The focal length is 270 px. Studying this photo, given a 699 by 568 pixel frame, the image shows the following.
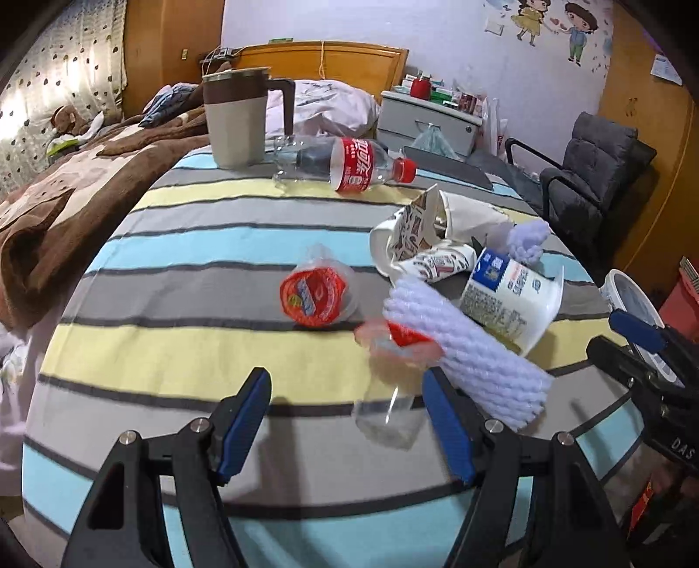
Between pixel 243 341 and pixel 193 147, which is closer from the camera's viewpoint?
pixel 243 341

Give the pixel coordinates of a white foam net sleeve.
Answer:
(468, 354)

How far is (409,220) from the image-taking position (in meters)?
0.179

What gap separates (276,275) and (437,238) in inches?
4.98

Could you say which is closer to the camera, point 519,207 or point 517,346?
point 517,346

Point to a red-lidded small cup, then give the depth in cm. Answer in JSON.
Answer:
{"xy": [317, 295], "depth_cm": 15.2}

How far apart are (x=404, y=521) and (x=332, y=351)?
9.7 centimetres

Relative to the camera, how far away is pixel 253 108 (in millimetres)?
241

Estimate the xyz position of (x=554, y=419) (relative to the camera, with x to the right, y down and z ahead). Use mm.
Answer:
(138, 77, 126)

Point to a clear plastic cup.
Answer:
[389, 415]

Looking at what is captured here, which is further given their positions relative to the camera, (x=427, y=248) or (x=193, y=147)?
(x=193, y=147)

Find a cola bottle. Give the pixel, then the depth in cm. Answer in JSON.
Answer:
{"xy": [350, 164], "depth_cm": 23.3}

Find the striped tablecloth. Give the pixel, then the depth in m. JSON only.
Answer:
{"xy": [184, 350], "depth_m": 0.130}

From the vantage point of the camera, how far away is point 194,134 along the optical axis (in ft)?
1.795

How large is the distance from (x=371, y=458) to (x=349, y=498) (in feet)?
0.073

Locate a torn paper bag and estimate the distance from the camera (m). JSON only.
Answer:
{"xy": [420, 236], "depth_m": 0.198}

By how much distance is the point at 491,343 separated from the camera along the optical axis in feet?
0.400

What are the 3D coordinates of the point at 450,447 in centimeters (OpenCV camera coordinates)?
(3.6, 4.9, 7.7)

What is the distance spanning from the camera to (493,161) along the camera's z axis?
2.314 feet

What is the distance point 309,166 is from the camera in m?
0.237

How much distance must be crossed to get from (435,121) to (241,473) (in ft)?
3.482

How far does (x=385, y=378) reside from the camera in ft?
0.455

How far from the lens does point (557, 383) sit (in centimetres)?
14.4
